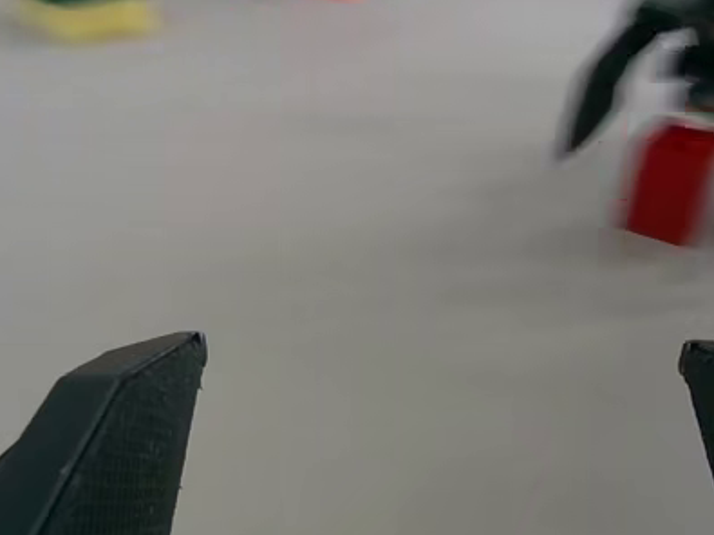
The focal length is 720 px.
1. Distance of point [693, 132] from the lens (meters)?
about 0.274 m
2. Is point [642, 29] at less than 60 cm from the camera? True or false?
true
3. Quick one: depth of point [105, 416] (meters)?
about 0.071 m
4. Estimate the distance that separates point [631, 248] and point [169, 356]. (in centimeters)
about 22.7 cm
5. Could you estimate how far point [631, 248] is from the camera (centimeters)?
about 27.4 cm
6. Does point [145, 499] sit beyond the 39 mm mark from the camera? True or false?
true
